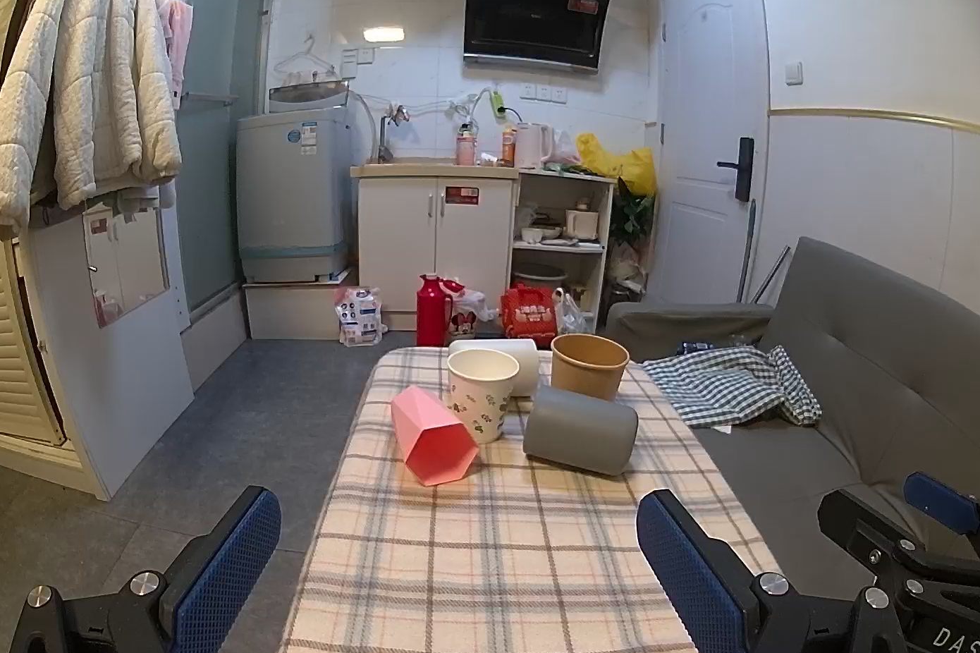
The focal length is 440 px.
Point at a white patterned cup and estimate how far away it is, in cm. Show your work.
Location: (483, 376)
Endpoints: (448, 385), (508, 403)
Span in pixels = sqrt((508 - 448)^2 + (403 - 385)^2) = 63 px
True span ≈ 6.2 cm
Depth = focal length * true span / span in pixels = 440 * 6.2 / 63 = 43.3 cm
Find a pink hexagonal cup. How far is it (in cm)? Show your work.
Location: (436, 446)
Endpoints: (403, 458), (453, 415)
Span in pixels = sqrt((453 - 403)^2 + (458 - 415)^2) = 66 px
True span ≈ 5.8 cm
Depth = focal length * true span / span in pixels = 440 * 5.8 / 66 = 38.7 cm
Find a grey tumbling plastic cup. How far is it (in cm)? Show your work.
Location: (570, 427)
Endpoints: (572, 465), (589, 397)
Span in pixels = sqrt((589 - 572)^2 + (465 - 397)^2) = 70 px
True span ≈ 6.7 cm
Depth = focal length * true span / span in pixels = 440 * 6.7 / 70 = 42.1 cm
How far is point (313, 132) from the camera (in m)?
1.596
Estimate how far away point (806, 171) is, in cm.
93.2
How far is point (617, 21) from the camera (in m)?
1.760
